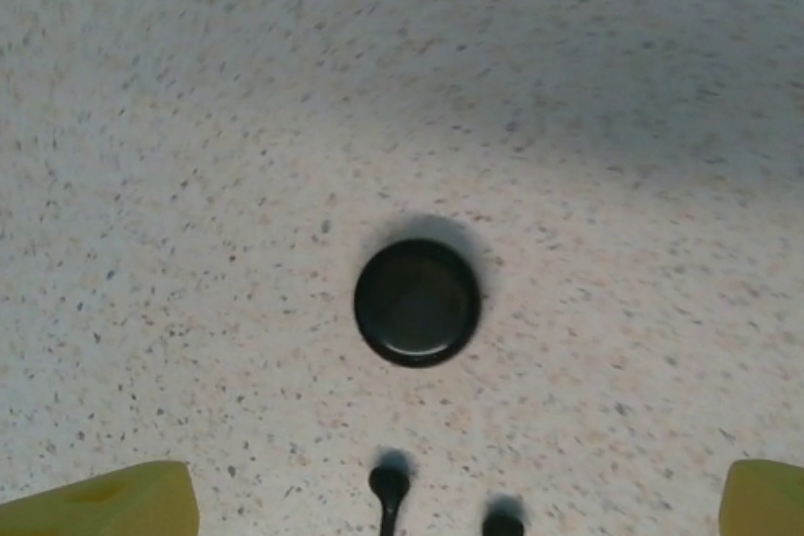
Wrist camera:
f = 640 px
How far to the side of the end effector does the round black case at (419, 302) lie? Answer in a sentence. The horizontal offset in the image from the tool tip to the round black case at (419, 302) is 1.2 centimetres left.
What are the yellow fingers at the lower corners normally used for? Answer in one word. Gripping
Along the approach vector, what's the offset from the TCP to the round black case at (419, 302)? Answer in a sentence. The remaining forward travel before the fingers are even with the round black case at (419, 302) is 13.5 centimetres.
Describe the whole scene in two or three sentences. A speckled, pale surface is seen from above, with a shadow across its upper part. A glossy dark disc-shaped object lies near the middle, and two smaller dark items are partly visible along the bottom edge. Yellow gripper fingers show in the lower corners.
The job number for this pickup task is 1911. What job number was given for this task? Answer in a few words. Job number 1911
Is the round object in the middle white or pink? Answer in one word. Black
